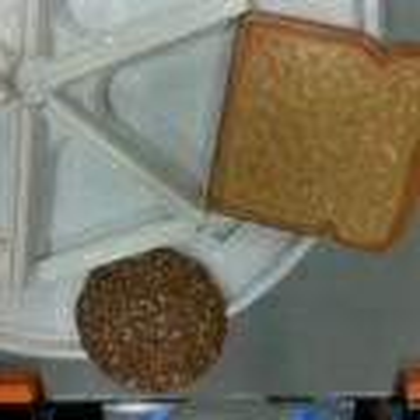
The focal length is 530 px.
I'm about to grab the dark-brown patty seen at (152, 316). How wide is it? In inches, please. 2.8 in
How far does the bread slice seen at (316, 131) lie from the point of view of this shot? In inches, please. 8.1 in
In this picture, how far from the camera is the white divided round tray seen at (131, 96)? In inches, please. 8.7 in
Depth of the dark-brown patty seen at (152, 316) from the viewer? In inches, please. 10.0 in
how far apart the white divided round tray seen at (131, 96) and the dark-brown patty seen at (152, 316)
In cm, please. 10.3 cm
